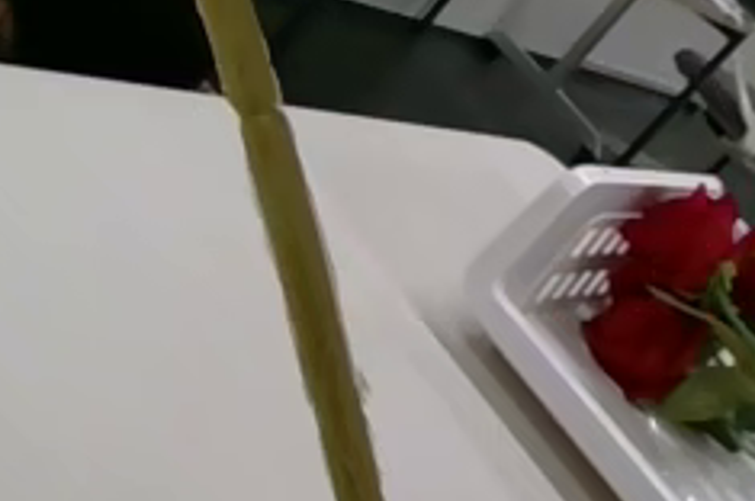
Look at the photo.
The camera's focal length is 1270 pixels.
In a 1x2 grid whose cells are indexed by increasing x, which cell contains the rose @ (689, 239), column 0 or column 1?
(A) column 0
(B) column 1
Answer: (B) column 1
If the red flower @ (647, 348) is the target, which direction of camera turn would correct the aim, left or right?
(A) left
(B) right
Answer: (B) right
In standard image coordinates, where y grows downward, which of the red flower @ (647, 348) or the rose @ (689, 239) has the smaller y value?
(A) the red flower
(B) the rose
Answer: (B) the rose
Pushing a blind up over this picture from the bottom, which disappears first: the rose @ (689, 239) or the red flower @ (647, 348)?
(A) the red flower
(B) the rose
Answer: (A) the red flower
